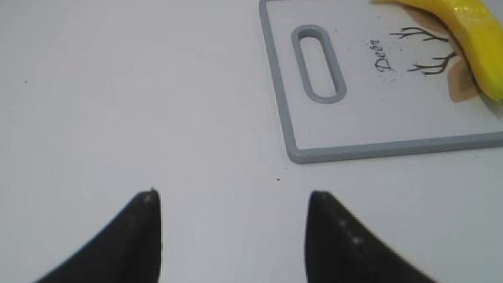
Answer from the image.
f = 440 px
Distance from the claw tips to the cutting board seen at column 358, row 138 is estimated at three hundred four millimetres.
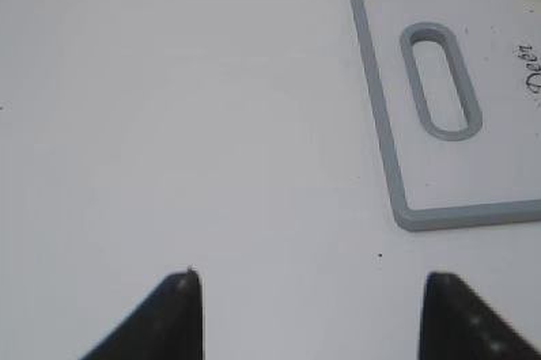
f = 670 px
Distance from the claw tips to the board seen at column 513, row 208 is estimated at two hundred ninety-nine millimetres.
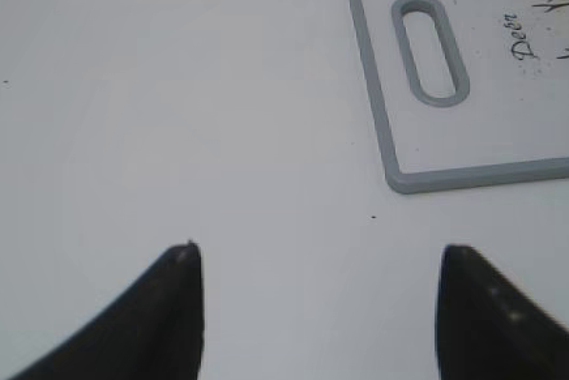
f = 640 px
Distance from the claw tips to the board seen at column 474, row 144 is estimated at three hundred six millimetres.
